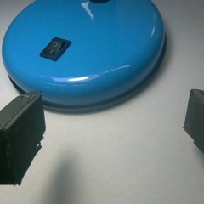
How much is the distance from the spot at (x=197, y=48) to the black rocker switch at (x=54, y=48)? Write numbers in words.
Twelve centimetres
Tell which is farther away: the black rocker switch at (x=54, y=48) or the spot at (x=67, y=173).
The black rocker switch at (x=54, y=48)
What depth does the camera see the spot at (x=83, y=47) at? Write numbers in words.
Fourteen centimetres
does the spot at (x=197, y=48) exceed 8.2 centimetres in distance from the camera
Yes
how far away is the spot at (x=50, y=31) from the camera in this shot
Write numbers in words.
Fifteen centimetres
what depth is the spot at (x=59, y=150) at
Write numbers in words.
Twelve centimetres
